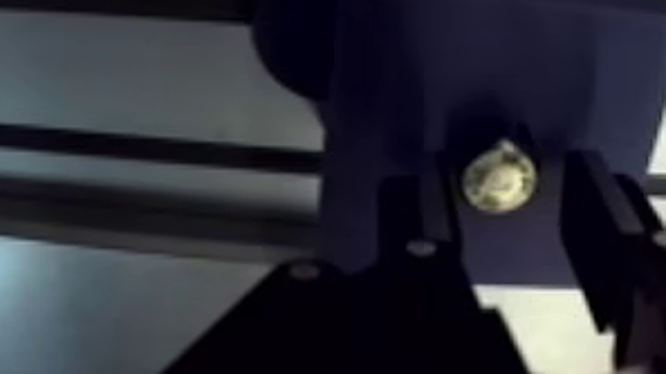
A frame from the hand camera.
Operator: Is the metal bolt at column 501, row 178 too wide to fit in a gripper that opens to 2 inches?
Robot: No.
Operator: With the wrist camera held in place, toward which side should the metal bolt at column 501, row 178 be moved to centre it horizontally in the image?
Robot: Left.
Operator: Does the dark blue block at column 469, row 25 have to shift right or left so it's in the horizontal middle of the photo?
Robot: Left.
Operator: Answer down or up: on screen, which way is the metal bolt at column 501, row 178 from the dark blue block at column 469, row 25?
Robot: Down.
